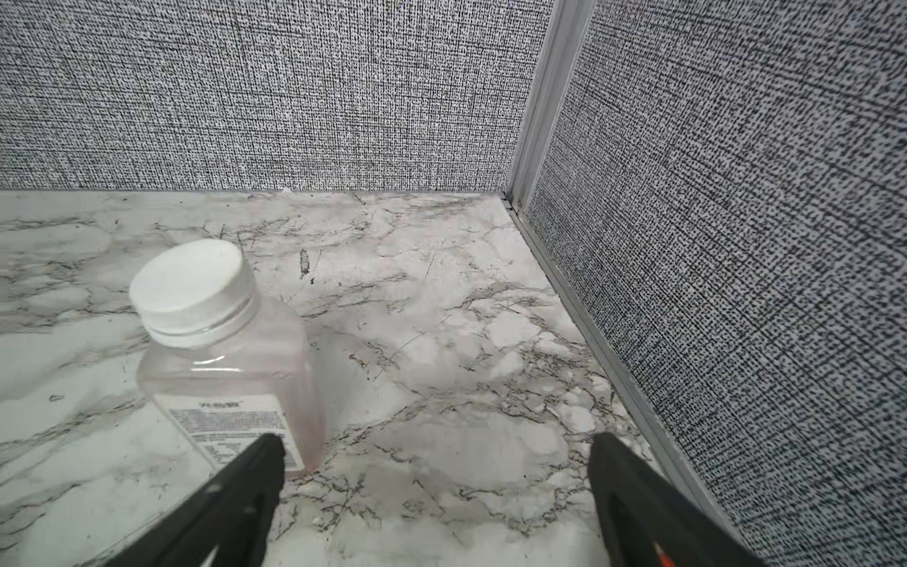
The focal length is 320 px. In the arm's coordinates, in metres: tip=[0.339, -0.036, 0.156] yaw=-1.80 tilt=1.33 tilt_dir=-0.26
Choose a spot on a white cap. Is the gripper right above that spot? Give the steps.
White cap: pixel (192, 284)
Where the gripper would land: (415, 565)
Offset right in the image ≈ -0.098 m
Offset up in the image ≈ 0.050 m
Image right, in the arm's axes = (cos(yaw), sin(yaw)) = (cos(-1.80), sin(-1.80)) = (-0.227, -0.974)
Image up, in the arm's axes = (-sin(yaw), cos(yaw)) = (0.974, -0.227)
Move = offset right × image right + offset up × image up = -0.098 × (-0.227, -0.974) + 0.050 × (0.974, -0.227) = (0.071, 0.084) m
Goal = tip + move = (0.339, -0.036) + (0.071, 0.084) = (0.410, 0.048) m
Length of the move = √(0.071² + 0.084²) = 0.110 m
Lined up (within 0.02 m)? 0.110 ≥ 0.02, so no
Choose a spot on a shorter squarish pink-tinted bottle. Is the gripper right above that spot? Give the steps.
Shorter squarish pink-tinted bottle: pixel (230, 388)
Where the gripper would land: (415, 565)
Offset right in the image ≈ -0.089 m
Offset up in the image ≈ 0.035 m
Image right, in the arm's axes = (cos(yaw), sin(yaw)) = (cos(-1.80), sin(-1.80)) = (-0.227, -0.974)
Image up, in the arm's axes = (-sin(yaw), cos(yaw)) = (0.974, -0.227)
Move = offset right × image right + offset up × image up = -0.089 × (-0.227, -0.974) + 0.035 × (0.974, -0.227) = (0.054, 0.079) m
Goal = tip + move = (0.339, -0.036) + (0.054, 0.079) = (0.393, 0.043) m
Length of the move = √(0.054² + 0.079²) = 0.096 m
Lined up (within 0.02 m)? 0.096 ≥ 0.02, so no
